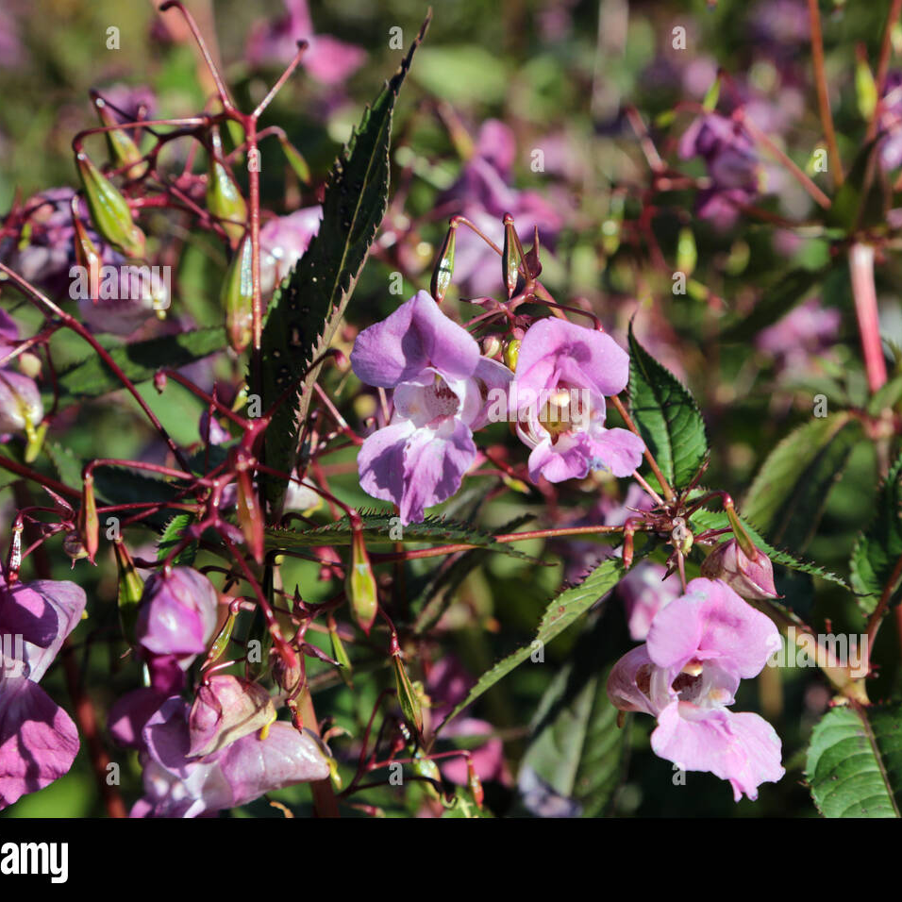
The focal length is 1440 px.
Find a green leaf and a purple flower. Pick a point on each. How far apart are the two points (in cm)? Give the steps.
Green leaf: at (325, 280), depth ≈ 23.0 cm
Purple flower: at (423, 404), depth ≈ 23.4 cm
Difference in the image plane ≈ 2.5 cm
Depth difference = 23.4 − 23.0 = 0.4 cm
Straight-line distance = √(difference in the image plane² + depth difference²) = √(2.5² + 0.4²) = 2.5 cm
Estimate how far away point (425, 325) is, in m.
0.221
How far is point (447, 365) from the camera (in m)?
0.224
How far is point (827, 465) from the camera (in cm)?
30.2
